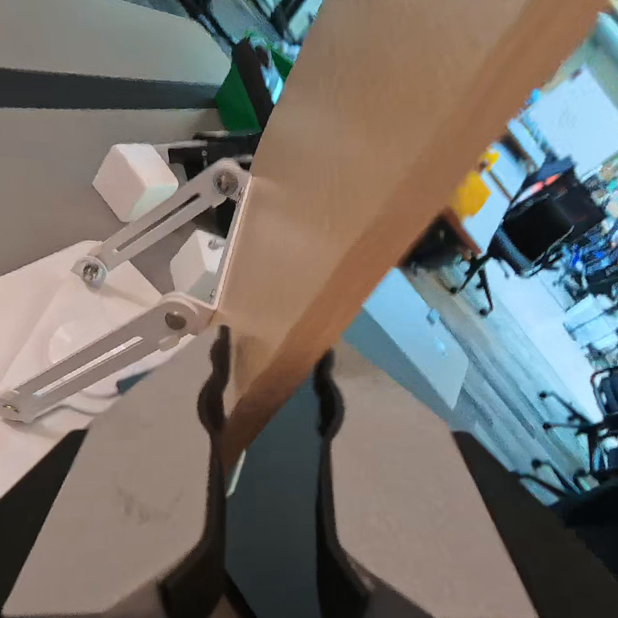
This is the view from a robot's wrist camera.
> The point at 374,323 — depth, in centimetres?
~72.6 cm
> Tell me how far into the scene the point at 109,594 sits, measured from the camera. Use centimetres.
~5.9 cm
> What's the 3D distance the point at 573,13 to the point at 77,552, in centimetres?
~9.3 cm
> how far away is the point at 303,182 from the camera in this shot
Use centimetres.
~14.3 cm
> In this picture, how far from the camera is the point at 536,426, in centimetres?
~341.7 cm
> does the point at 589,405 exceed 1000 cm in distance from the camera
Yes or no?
No
